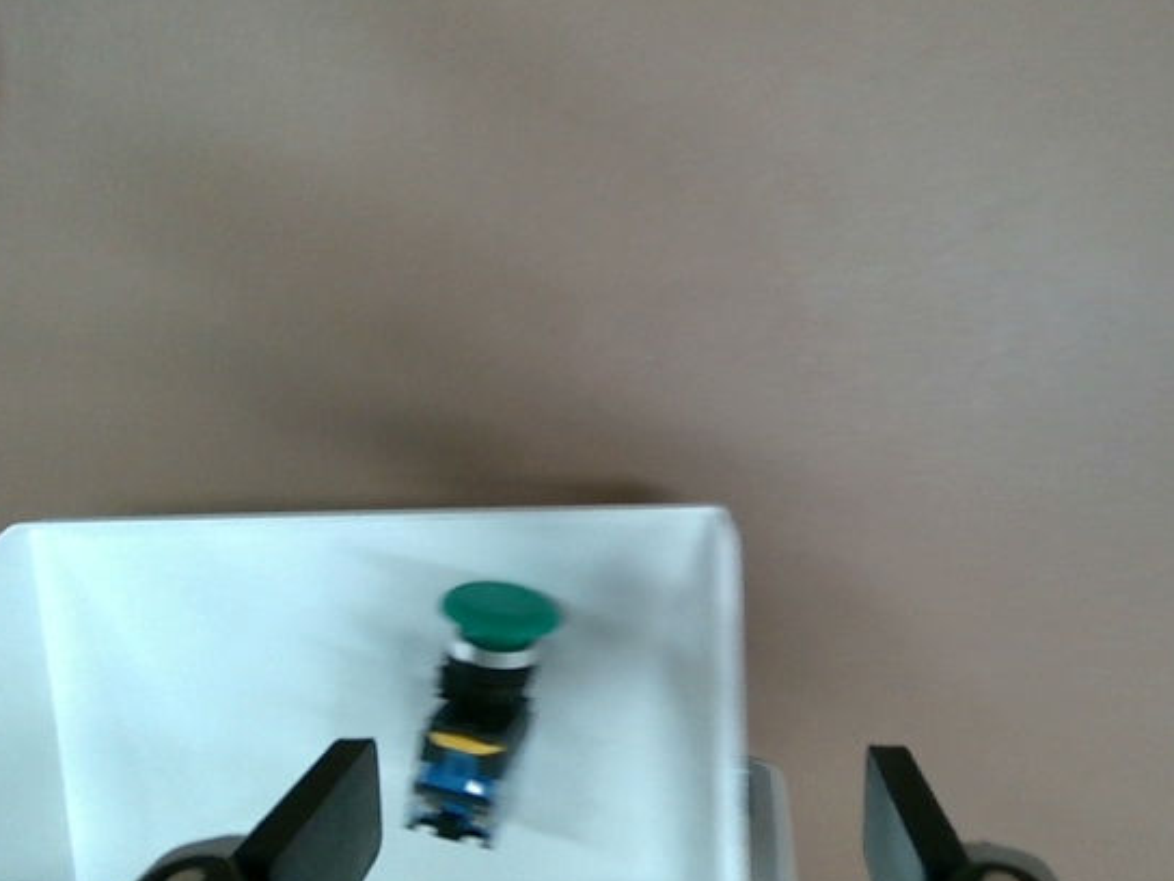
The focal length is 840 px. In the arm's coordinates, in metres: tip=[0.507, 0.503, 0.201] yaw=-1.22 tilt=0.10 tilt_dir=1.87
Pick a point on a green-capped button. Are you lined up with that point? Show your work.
Green-capped button: at (486, 687)
Spot straight below the gripper: (687, 593)
Offset right in the image ≈ -0.065 m
Offset up in the image ≈ -0.027 m
Image right, in the arm's axes = (cos(yaw), sin(yaw)) = (cos(-1.22), sin(-1.22)) = (0.344, -0.939)
Image up, in the arm's axes = (-sin(yaw), cos(yaw)) = (0.939, 0.344)
Move = offset right * image right + offset up * image up = -0.065 * (0.344, -0.939) + (-0.027) * (0.939, 0.344) = (-0.048, 0.052) m
Goal = tip + move = (0.507, 0.503) + (-0.048, 0.052) = (0.459, 0.555) m
Length of the move = sqrt((-0.048)^2 + 0.052^2) = 0.071 m
Lined up (within 0.02 m)? 0.071 >= 0.02, so no
